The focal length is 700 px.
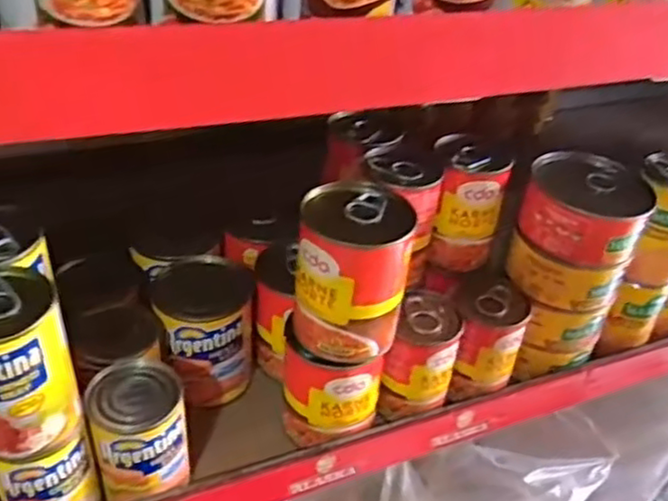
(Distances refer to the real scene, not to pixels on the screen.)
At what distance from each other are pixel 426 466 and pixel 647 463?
25.6cm

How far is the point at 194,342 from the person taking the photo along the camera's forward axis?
1.517ft

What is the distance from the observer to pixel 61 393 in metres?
0.353

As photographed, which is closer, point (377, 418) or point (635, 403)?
point (377, 418)

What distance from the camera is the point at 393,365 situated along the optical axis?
0.463 meters

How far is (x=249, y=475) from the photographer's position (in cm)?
43.6

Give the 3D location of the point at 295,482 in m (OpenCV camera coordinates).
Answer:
(-0.025, 0.152, 0.451)

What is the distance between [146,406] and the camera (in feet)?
1.313

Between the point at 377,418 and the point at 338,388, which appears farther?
the point at 377,418

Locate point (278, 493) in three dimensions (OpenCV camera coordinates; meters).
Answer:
(-0.036, 0.158, 0.449)

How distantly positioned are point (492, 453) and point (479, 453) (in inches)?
0.55

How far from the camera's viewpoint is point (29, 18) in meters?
0.256

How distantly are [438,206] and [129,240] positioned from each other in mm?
484

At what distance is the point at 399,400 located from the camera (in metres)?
0.479

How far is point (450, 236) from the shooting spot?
1.614ft

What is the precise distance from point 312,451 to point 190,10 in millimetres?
287

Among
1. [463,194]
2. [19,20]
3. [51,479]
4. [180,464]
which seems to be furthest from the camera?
[463,194]

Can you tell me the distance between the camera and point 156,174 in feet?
2.750

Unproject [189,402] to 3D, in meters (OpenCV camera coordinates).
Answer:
(-0.102, 0.107, 0.490)

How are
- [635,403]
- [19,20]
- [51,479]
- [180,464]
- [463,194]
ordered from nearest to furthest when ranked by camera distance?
[19,20] → [51,479] → [180,464] → [463,194] → [635,403]

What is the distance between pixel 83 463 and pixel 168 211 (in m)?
0.482

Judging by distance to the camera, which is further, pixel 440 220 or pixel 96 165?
pixel 96 165

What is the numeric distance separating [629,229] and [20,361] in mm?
363
